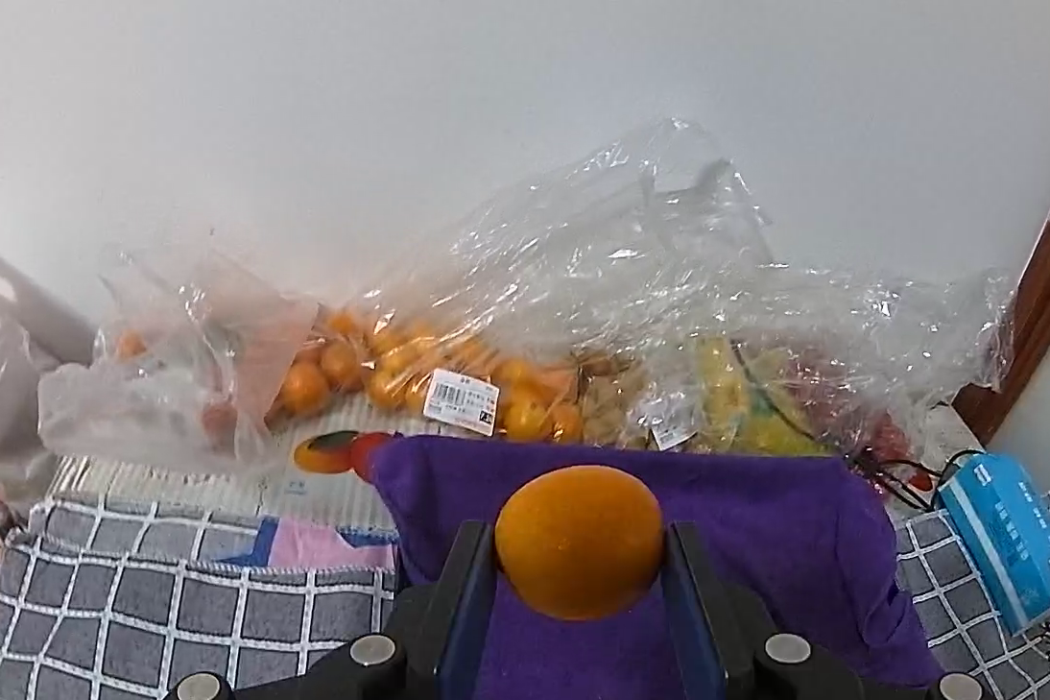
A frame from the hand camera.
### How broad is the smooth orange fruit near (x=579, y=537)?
3.2 cm

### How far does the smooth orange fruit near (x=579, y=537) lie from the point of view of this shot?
10.6 cm

